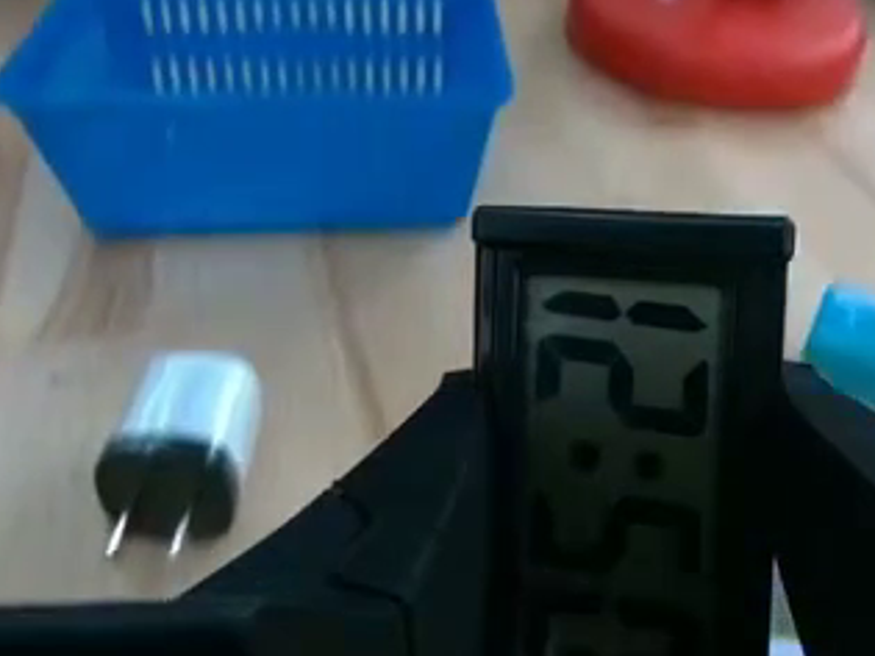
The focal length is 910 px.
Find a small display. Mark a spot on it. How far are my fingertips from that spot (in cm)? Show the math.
Where the fingertips would meet: at (649, 418), depth ≈ 10.9 cm
Small display: at (626, 337), depth ≈ 10.1 cm
Forward = object depth − fingertip depth = 10.1 − 10.9 = -0.8 cm
Right of the fingertips ≈ -0.3 cm
Down from the fingertips ≈ -1.0 cm
Distance = √(forward² + right² + down²) = √((-0.8)² + (-0.3)² + (-1.0)²) = 1.3 cm
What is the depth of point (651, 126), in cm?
38.8
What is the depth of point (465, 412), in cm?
9.1
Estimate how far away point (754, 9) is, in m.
0.44
